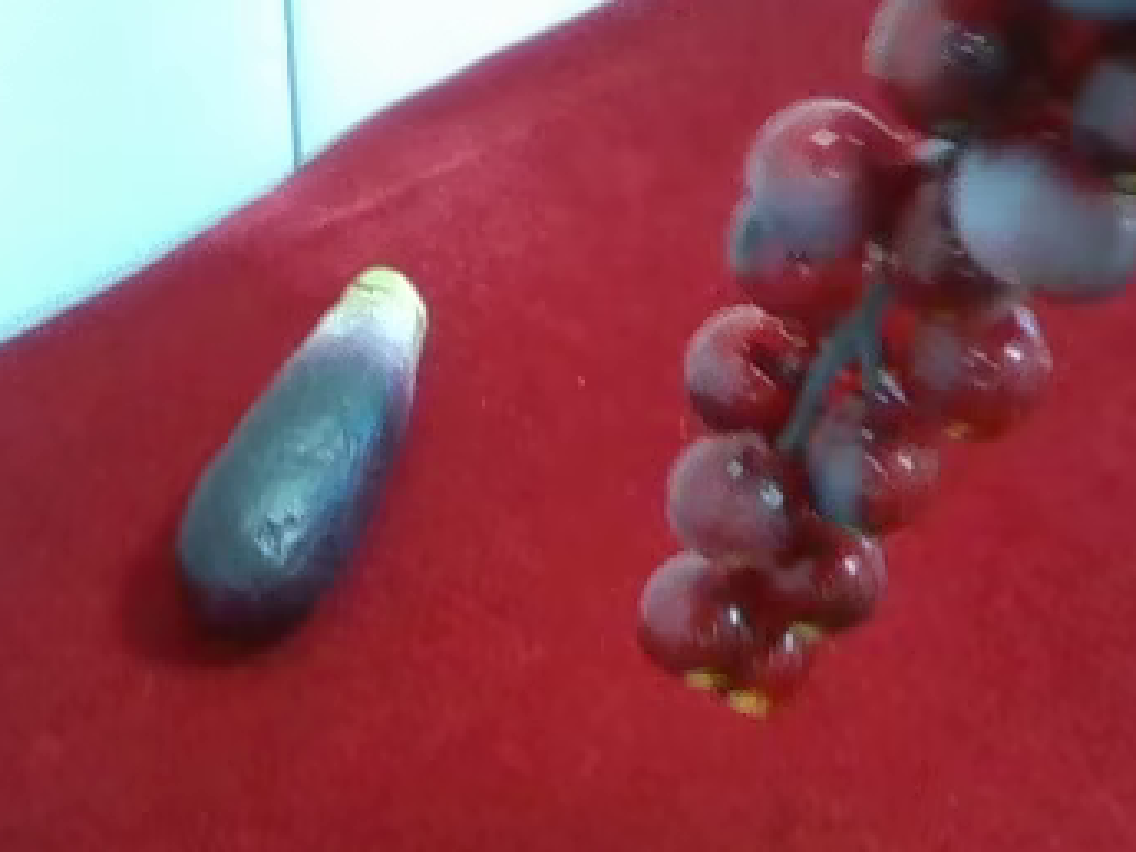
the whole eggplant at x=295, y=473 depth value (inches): 20.9
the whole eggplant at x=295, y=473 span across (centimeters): 4.1
